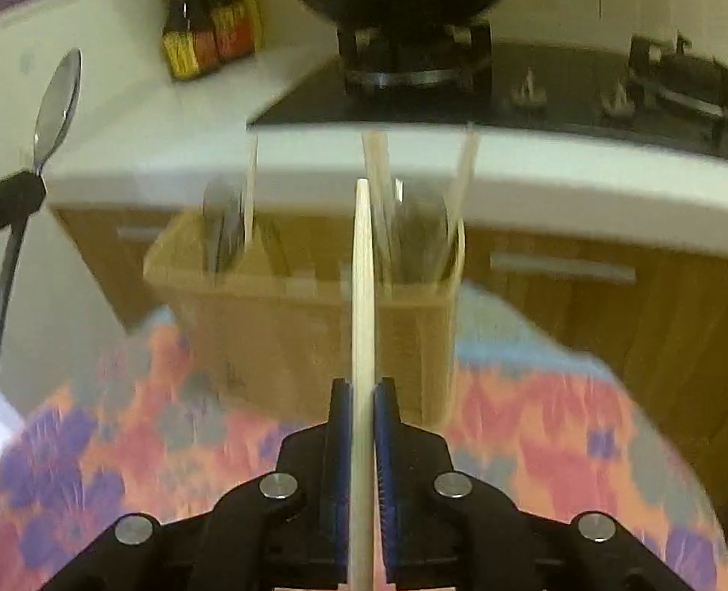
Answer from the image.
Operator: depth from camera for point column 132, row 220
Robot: 55.0cm
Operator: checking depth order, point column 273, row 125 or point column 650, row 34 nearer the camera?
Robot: Point column 273, row 125
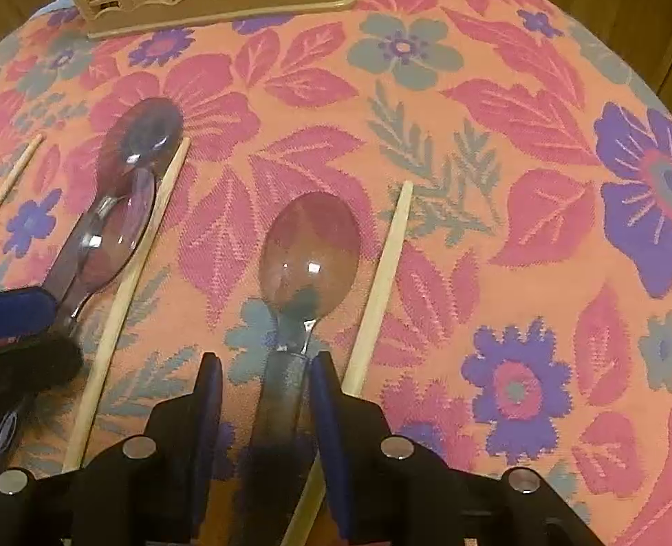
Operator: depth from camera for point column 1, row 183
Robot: 17.2cm
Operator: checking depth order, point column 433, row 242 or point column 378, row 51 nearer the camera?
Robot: Point column 433, row 242
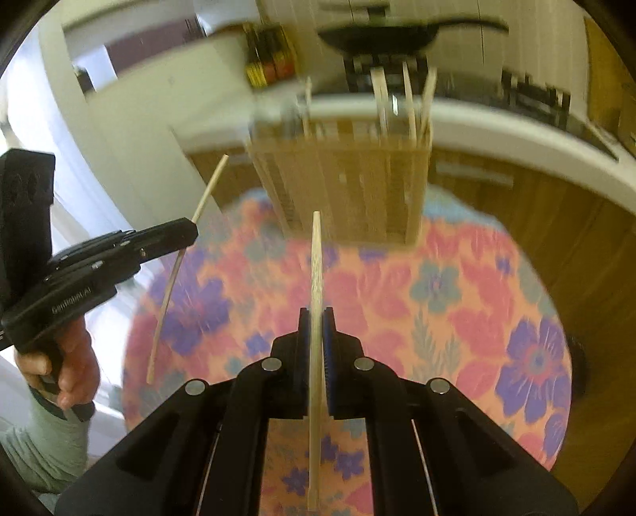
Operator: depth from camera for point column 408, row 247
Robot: 27.5cm
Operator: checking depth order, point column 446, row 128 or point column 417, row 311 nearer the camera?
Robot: Point column 417, row 311
